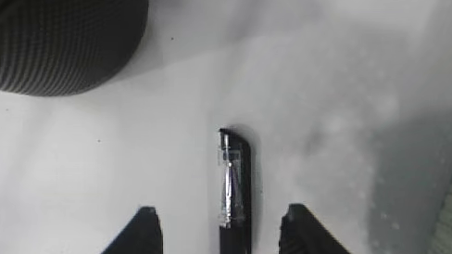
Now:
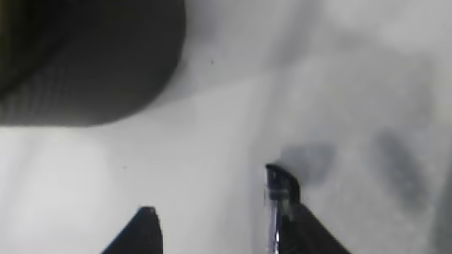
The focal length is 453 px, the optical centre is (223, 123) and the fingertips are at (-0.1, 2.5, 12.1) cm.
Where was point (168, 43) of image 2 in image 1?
[128, 15]
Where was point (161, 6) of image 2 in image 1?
out of view
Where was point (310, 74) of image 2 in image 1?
[263, 48]
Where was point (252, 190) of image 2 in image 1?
[208, 151]
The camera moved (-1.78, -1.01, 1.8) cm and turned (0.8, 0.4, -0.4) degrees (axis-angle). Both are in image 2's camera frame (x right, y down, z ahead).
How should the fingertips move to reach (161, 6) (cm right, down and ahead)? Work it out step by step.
Match in image 1: out of view, so can't triangulate
Depth ≈ 11.5 cm
Right of the camera = (x - centre x) · depth / focal length = (161 - 223) · 11.5 / 453 = -1.6 cm
Down from the camera = (y - centre y) · depth / focal length = (6 - 123) · 11.5 / 453 = -3.0 cm
From the fingertips = (right, down, depth) - fingertips = (-1.6, -3.0, 11.5) - (-0.1, 2.5, 12.1) = (-1.5, -5.5, -0.6) cm
If I closed now, would that point be between the fingertips? no
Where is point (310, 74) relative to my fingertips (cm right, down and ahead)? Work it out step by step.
Match in image 1: (263, 48)
Lens distortion: small
Corrected for the turn = (263, 48) rotated by (-0.8, -0.4, 0.4) degrees = (260, 55)
Shift in x = 260 - 310 = -50 px
Pixels from centre = 260 - 223 = 37 px
Depth = (focal length · move right - pixels from centre · move ahead) / shift = (453 · (-1.78) - 37 · 1.8) / (-50) = (-806.34 - 66.6) / (-50) = -872.94 / (-50) = 17.5 cm
Right of the camera = (x - centre x) · depth / focal length = (310 - 223) · 17.5 / 453 = 3.4 cm
Down from the camera = (y - centre y) · depth / focal length = (74 - 123) · 17.5 / 453 = -1.9 cm
From the fingertips = (right, down, depth) - fingertips = (3.4, -1.9, 17.5) - (-0.1, 2.5, 12.1) = (3.5, -4.4, 5.4) cm
If I closed now, would that point be between the fingertips? no
